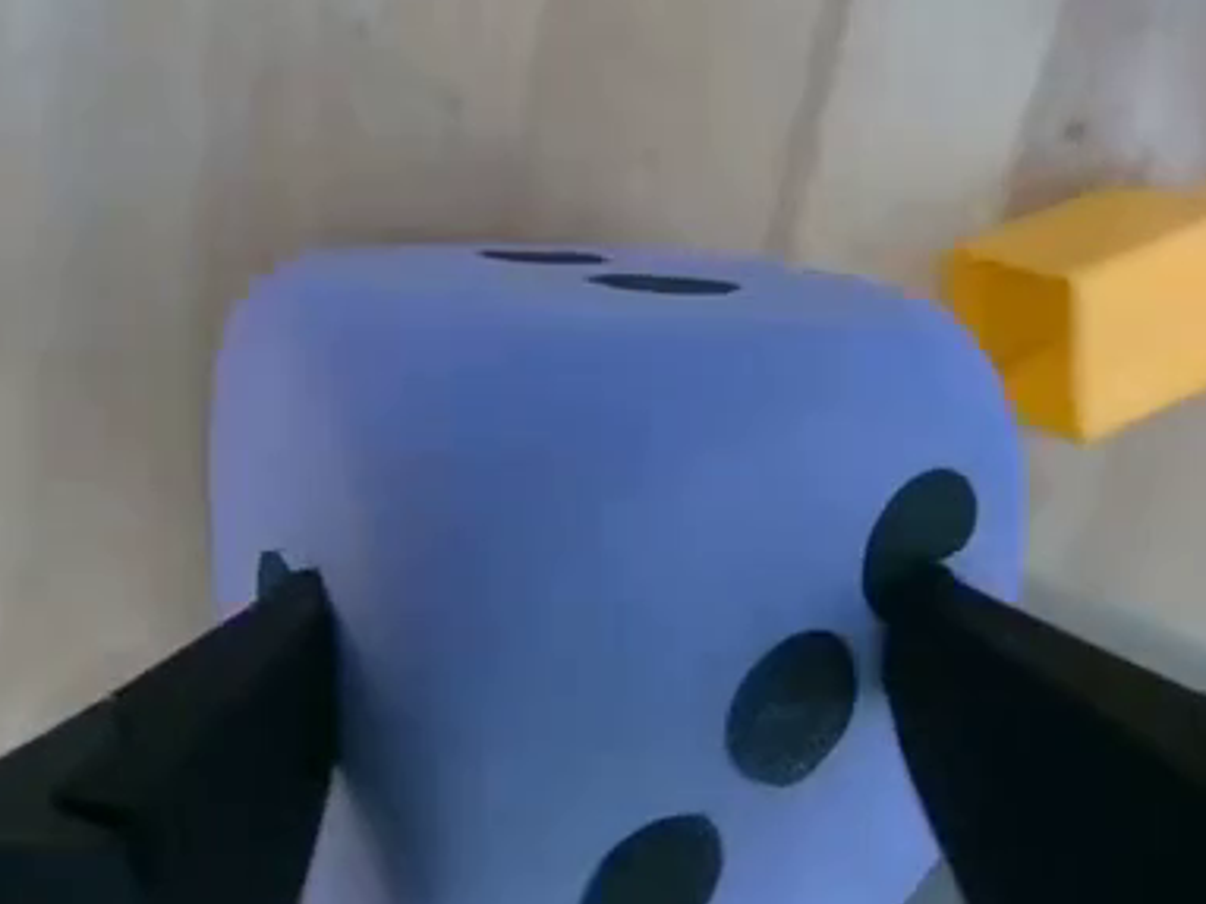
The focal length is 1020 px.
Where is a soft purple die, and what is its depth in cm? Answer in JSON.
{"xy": [587, 445], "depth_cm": 8.0}
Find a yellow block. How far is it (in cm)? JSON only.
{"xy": [1113, 291], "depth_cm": 15.1}
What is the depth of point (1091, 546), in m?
0.215
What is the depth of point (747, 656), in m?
0.087
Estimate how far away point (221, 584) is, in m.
0.133
